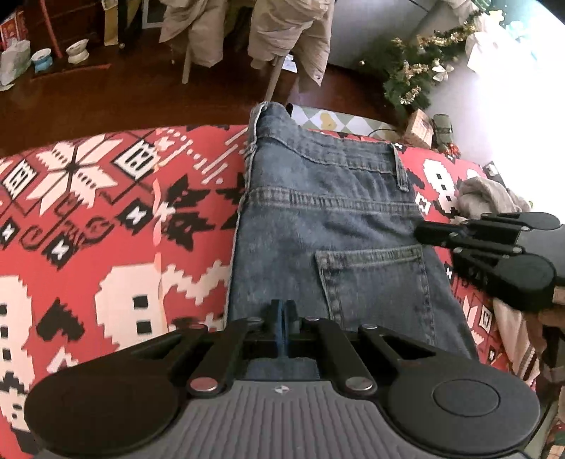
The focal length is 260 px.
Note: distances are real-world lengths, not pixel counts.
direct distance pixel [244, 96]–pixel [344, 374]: 111.2 centimeters.
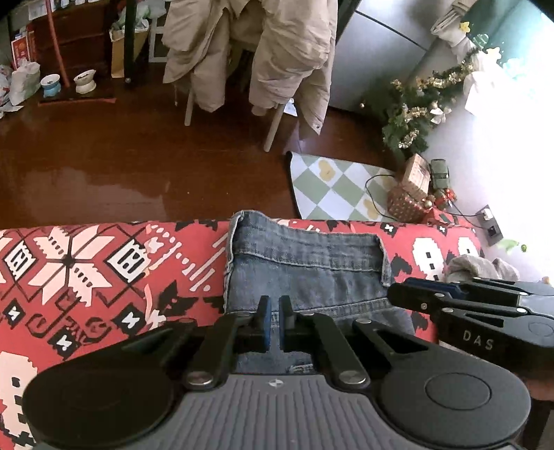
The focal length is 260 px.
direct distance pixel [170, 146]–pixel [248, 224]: 89.3 centimeters.
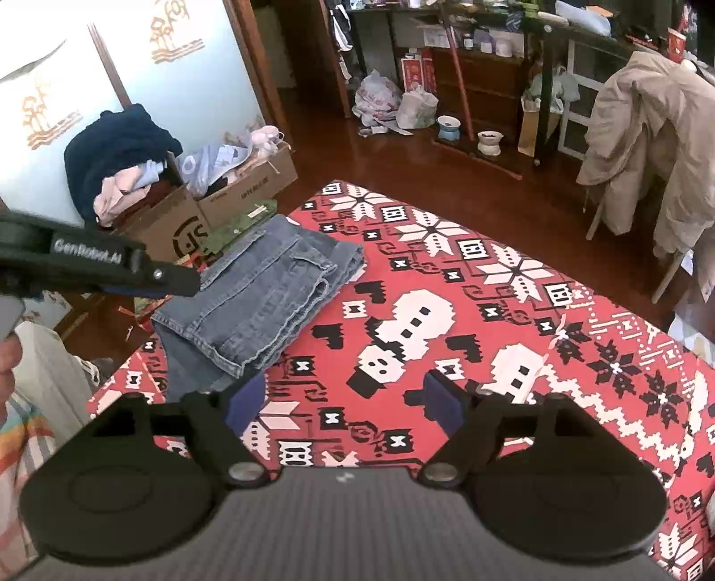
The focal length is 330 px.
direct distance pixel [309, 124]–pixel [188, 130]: 91.3 centimeters.
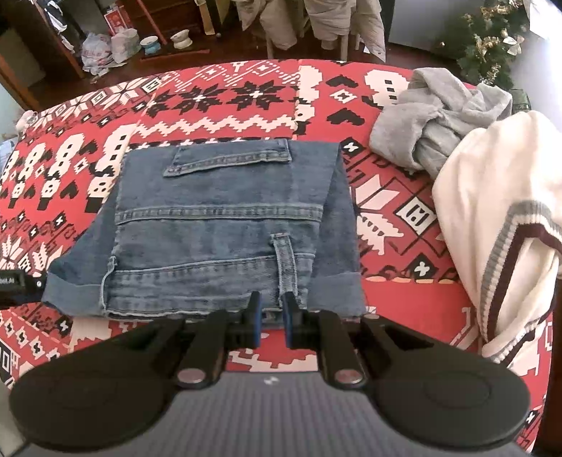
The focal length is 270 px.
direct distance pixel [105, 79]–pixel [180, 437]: 205.0 centimeters.
